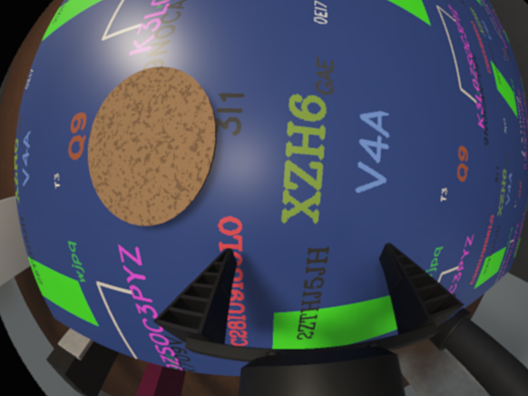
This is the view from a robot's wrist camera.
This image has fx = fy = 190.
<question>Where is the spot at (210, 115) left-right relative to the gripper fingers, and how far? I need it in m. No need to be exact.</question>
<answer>Relative to the jaws, the side-to-side position of the spot at (210, 115) is 0.06 meters left.</answer>
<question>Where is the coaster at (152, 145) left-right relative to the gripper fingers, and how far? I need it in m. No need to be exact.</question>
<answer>Relative to the jaws, the side-to-side position of the coaster at (152, 145) is 0.09 meters left.</answer>
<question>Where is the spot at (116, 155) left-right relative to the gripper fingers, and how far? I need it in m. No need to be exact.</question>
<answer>Relative to the jaws, the side-to-side position of the spot at (116, 155) is 0.12 meters left.</answer>
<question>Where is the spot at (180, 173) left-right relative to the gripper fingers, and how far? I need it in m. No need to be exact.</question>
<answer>Relative to the jaws, the side-to-side position of the spot at (180, 173) is 0.07 meters left.</answer>
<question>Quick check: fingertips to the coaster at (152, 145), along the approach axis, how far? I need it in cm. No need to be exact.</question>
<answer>Along the gripper's pointing direction, the coaster at (152, 145) lies ahead of the fingertips by 2 centimeters.</answer>
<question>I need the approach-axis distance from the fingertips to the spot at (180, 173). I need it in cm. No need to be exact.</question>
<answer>Along the gripper's pointing direction, the spot at (180, 173) lies ahead of the fingertips by 2 centimeters.</answer>
